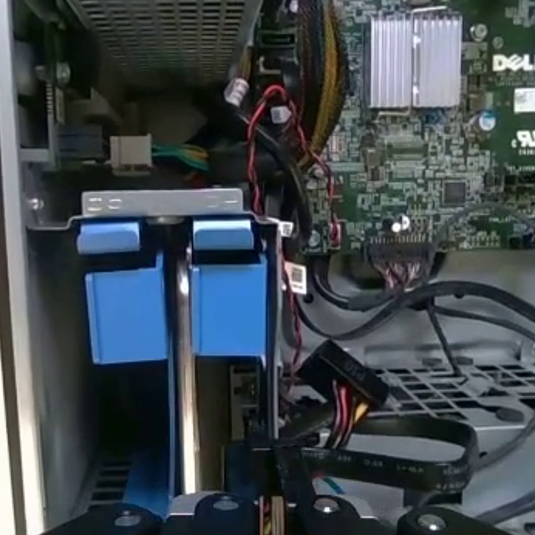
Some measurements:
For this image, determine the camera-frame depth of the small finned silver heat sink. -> ~11.5 inches
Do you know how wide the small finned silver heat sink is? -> ~1.8 inches
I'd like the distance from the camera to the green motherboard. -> ~11.9 inches
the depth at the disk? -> ~6.8 inches
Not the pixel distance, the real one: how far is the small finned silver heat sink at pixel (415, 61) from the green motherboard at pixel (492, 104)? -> ~1.8 inches
